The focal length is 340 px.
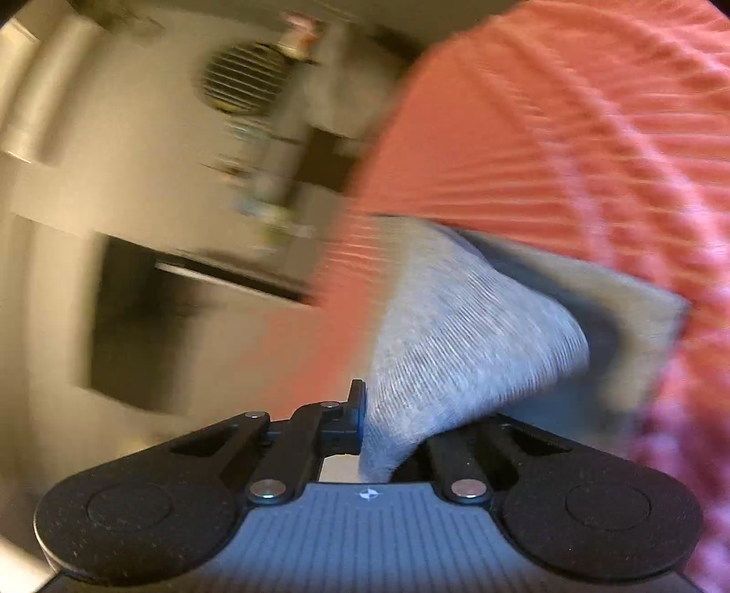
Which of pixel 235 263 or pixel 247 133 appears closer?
pixel 247 133

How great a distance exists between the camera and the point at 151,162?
1327 millimetres

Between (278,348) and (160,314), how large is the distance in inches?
27.15

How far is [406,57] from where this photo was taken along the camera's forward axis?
108.8 centimetres

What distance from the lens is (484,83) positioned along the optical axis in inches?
9.54

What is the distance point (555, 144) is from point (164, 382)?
6.892ft

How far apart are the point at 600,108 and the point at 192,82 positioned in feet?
5.909

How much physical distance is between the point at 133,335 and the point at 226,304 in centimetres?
55.1

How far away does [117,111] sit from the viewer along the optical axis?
1.177 metres

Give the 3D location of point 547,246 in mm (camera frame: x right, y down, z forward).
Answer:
(94, -34, 161)

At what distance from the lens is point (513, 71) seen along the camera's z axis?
0.207m

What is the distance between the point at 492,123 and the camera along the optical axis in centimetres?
22.5

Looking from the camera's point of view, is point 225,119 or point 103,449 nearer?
point 225,119

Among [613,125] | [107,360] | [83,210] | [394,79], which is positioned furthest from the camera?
[107,360]

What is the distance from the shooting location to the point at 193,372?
1776mm

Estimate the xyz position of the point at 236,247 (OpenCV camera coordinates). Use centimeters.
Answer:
(-64.5, -31.1, 157.9)

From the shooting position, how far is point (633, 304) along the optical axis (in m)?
0.102

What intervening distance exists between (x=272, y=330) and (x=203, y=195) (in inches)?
32.30

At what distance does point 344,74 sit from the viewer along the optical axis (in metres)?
0.949

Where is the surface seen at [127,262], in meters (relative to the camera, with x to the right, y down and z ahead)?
(-1.212, -0.247, 1.419)

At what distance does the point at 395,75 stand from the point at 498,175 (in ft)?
3.618

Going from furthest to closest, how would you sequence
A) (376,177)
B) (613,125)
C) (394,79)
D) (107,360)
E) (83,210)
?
(107,360), (83,210), (394,79), (376,177), (613,125)
